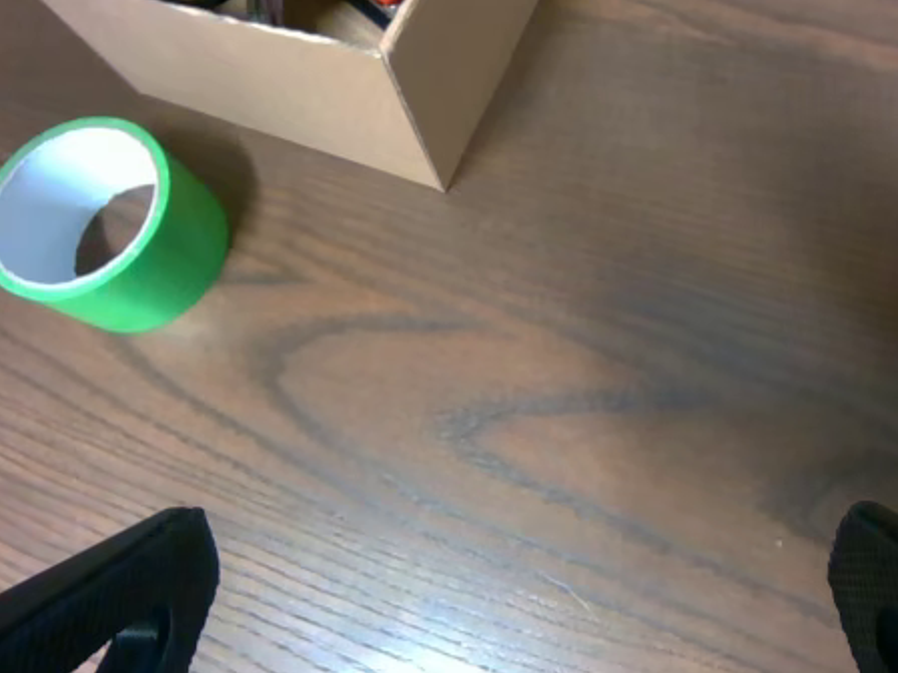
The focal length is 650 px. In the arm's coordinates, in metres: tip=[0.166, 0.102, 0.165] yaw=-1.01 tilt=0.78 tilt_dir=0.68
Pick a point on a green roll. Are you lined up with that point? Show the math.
Green roll: at (95, 159)
Going straight down, the gripper lands at: (569, 552)
Gap right in the image ≈ -0.221 m
Gap up in the image ≈ 0.174 m
Image right, in the arm's axes = (cos(yaw), sin(yaw)) = (cos(-1.01), sin(-1.01)) = (0.532, -0.847)
Image up, in the arm's axes = (-sin(yaw), cos(yaw)) = (0.847, 0.532)
Move = gap right × image right + gap up × image up = -0.221 × (0.532, -0.847) + 0.174 × (0.847, 0.532) = (0.030, 0.280) m
Goal = tip + move = (0.166, 0.102) + (0.030, 0.280) = (0.196, 0.382) m
Length of the move = √(0.030² + 0.280²) = 0.282 m
Lined up (within 0.02 m)? 0.282 ≥ 0.02, so no
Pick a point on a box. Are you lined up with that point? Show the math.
Box: at (379, 107)
Going straight down, the gripper lands at: (569, 552)
Gap right in the image ≈ -0.070 m
Gap up in the image ≈ 0.167 m
Image right, in the arm's axes = (cos(yaw), sin(yaw)) = (cos(-1.01), sin(-1.01)) = (0.532, -0.847)
Image up, in the arm's axes = (-sin(yaw), cos(yaw)) = (0.847, 0.532)
Move = gap right × image right + gap up × image up = -0.070 × (0.532, -0.847) + 0.167 × (0.847, 0.532) = (0.104, 0.148) m
Goal = tip + move = (0.166, 0.102) + (0.104, 0.148) = (0.270, 0.250) m
Length of the move = √(0.104² + 0.148²) = 0.181 m
Lined up (within 0.02 m)? 0.181 ≥ 0.02, so no
